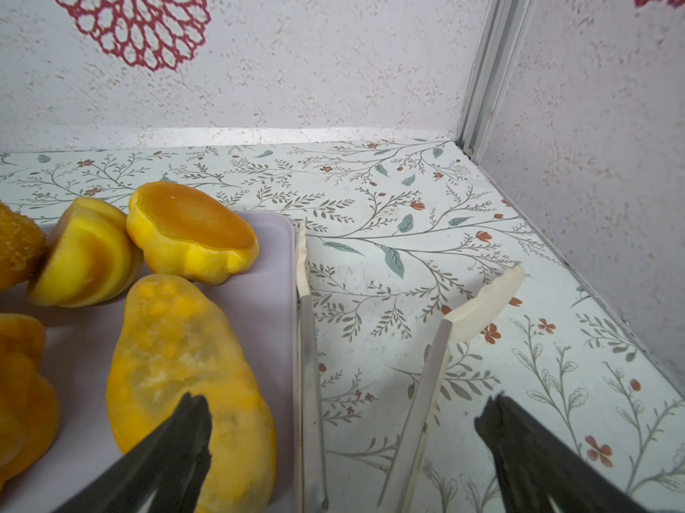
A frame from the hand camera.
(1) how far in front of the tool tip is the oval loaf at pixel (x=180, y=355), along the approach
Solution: The along-axis distance from the fingertips to the oval loaf works out to 4.5 cm.
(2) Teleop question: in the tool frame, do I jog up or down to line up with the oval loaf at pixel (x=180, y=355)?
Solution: For pointing at the oval loaf at pixel (x=180, y=355), the required vertical shift in the gripper frame is down.
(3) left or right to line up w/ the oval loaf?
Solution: Relative to my fingers, the oval loaf is on my left.
